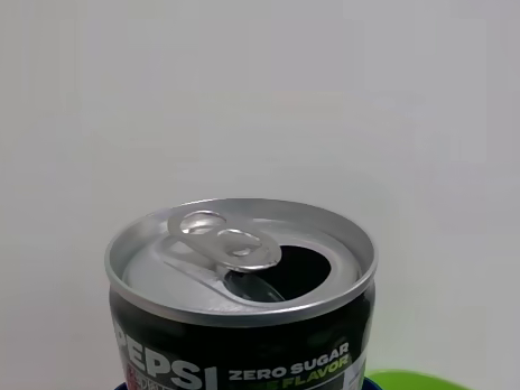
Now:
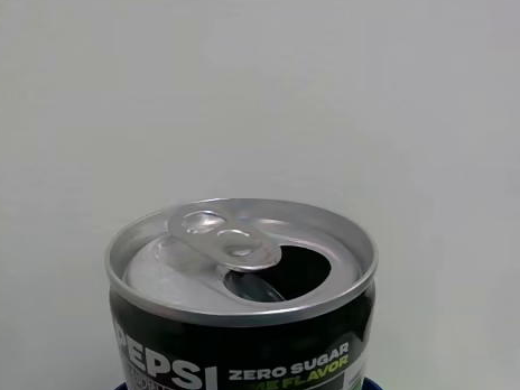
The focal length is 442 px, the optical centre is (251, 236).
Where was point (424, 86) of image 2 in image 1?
[428, 147]
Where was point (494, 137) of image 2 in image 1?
[474, 186]
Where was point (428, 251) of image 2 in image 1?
[423, 256]
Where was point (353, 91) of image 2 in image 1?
[383, 144]
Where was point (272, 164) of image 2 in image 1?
[331, 180]
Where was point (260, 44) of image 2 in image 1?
[333, 112]
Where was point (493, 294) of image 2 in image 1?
[470, 299]
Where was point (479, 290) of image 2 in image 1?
[459, 294]
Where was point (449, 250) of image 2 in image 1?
[438, 259]
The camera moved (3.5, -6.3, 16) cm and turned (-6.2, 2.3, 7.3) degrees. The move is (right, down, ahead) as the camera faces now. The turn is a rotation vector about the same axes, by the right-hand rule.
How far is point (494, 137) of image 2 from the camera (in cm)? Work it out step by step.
In image 1: (474, 186)
Lens distortion: small
Corrected for the turn = (474, 186) rotated by (6.2, -2.3, -7.3) degrees = (446, 111)
Shift in x = 446 − 494 = -48 px
Pixels from centre = 446 − 251 = 195 px
Depth = (focal length × move right − pixels from centre × move ahead) / shift = (442 × 3.5 − 195 × 16) / (-48) = (1547 − 3120) / (-48) = -1573 / (-48) = 32.8 cm
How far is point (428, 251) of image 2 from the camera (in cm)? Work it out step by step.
In image 1: (423, 256)
Lens distortion: small
Corrected for the turn = (423, 256) rotated by (6.2, -2.3, -7.3) degrees = (402, 188)
Shift in y = 188 − 251 = -63 px
Pixels from centre = 188 − 236 = -48 px
Depth = (focal length × move down − pixels from centre × move ahead) / shift = (442 × (-6.3) − (-48) × 16) / (-63) = (-2784.6 − (-768)) / (-63) = -2016.6 / (-63) = 32.0 cm
